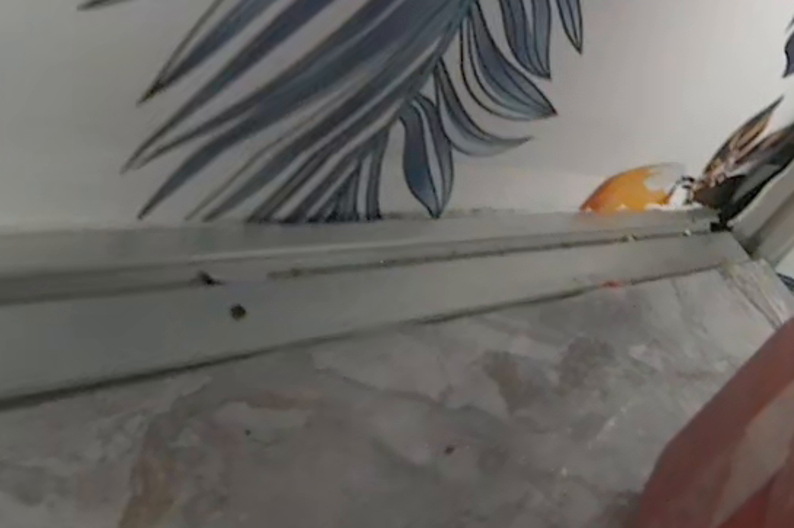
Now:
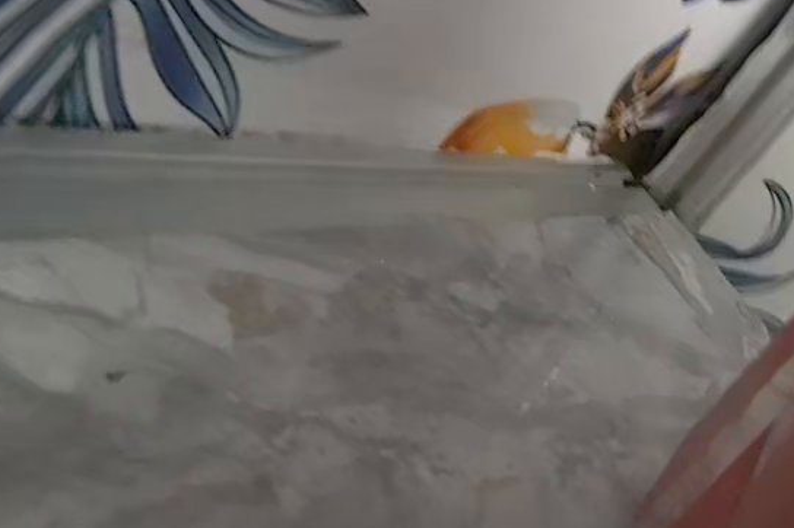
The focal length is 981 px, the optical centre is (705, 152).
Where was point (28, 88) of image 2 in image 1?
[320, 194]
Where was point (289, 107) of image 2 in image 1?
[482, 188]
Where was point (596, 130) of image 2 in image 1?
[694, 182]
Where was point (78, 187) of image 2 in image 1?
[372, 282]
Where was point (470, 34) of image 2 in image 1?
[625, 120]
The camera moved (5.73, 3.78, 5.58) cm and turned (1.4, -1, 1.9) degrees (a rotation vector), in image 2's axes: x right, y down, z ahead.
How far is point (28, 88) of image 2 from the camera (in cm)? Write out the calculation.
Same point in image 1: (320, 194)
Lens distortion: small
Corrected for the turn = (320, 194) rotated by (-1.4, 1, -1.9) degrees = (341, 230)
Disparity in x = 341 - 28 = 313 px
Pixels from centre = 341 - 705 = -364 px
Depth = (focal length × move right - pixels from centre × move ahead) / disparity = (981 × 5.73 - (-364) × 5.58) / 313 = (5621.13 - (-2031.12)) / 313 = 7652.25 / 313 = 24.4 cm
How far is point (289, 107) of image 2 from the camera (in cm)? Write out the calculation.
Same point in image 1: (482, 188)
Lens distortion: small
Corrected for the turn = (482, 188) rotated by (-1.4, 1, -1.9) degrees = (501, 219)
Disparity in x = 501 - 289 = 212 px
Pixels from centre = 501 - 705 = -204 px
Depth = (focal length × move right - pixels from centre × move ahead) / disparity = (981 × 5.73 - (-204) × 5.58) / 212 = (5621.13 - (-1138.32)) / 212 = 6759.45 / 212 = 31.9 cm
